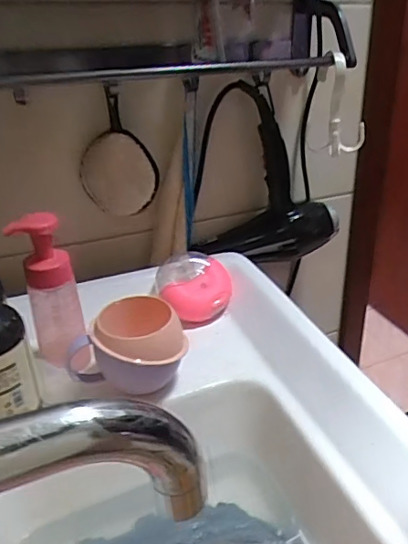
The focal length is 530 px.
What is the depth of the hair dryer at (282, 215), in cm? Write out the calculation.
Opposite edges: (257, 85), (257, 263)
Real span ≈ 26.9 cm
Span in the image = 263 − 85 = 178 px
Depth = focal length × real span ÷ span in the image = 530 × 26.9 ÷ 178 = 80.1 cm
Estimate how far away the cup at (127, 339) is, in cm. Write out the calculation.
Opposite edges: (70, 347), (189, 346)
Real span ≈ 12.4 cm
Span in the image = √((189 − 70)² + (347 − 346)²) = 119 px
Depth = focal length × real span ÷ span in the image = 530 × 12.4 ÷ 119 = 55.2 cm
